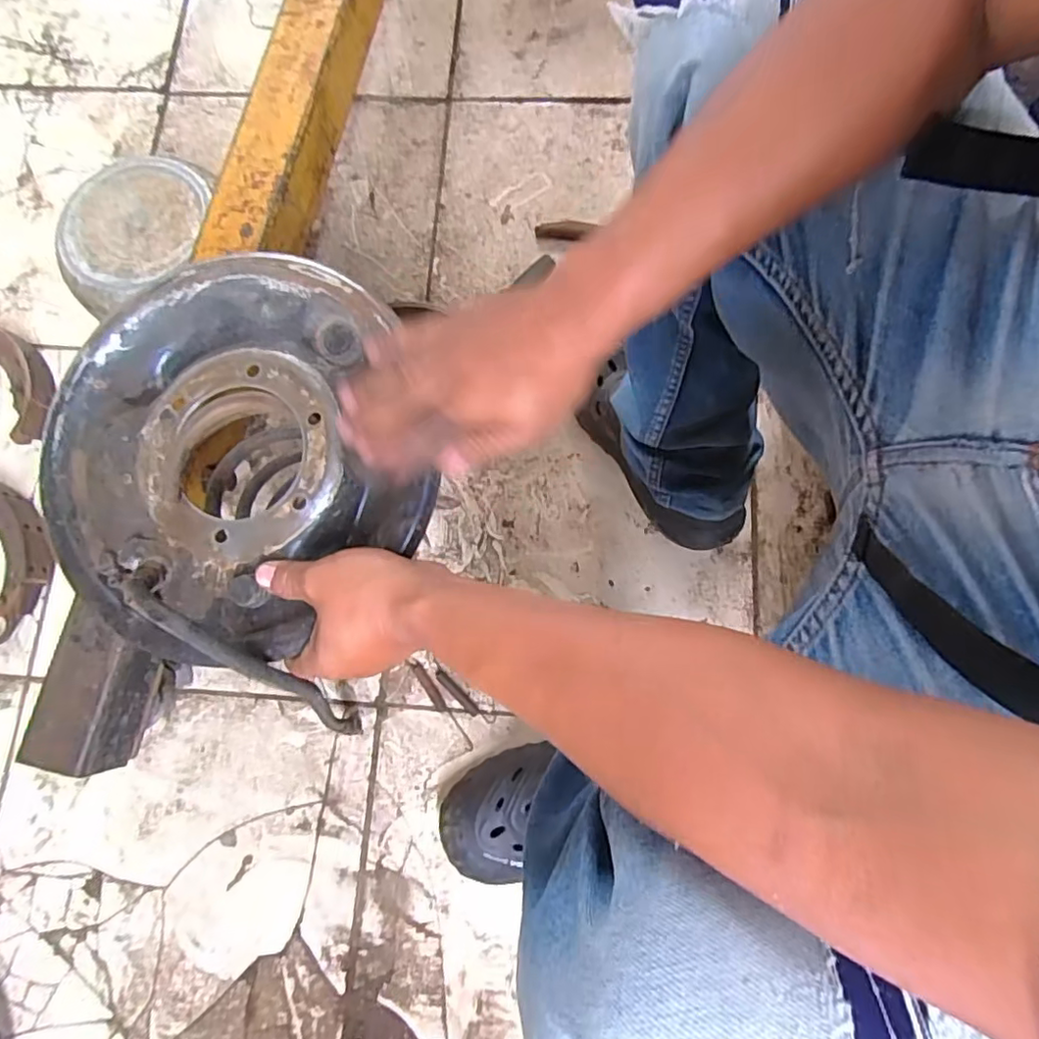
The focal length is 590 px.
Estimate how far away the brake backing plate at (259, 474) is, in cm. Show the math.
Edges: (310, 260), (171, 664)
Physical size: about 27.6 cm
Apparent size = sqrt((310 - 171)^2 + (664 - 260)^2) = 427 px
Distance = focal length * physical size / apparent size = 590 * 27.6 / 427 = 38.1 cm
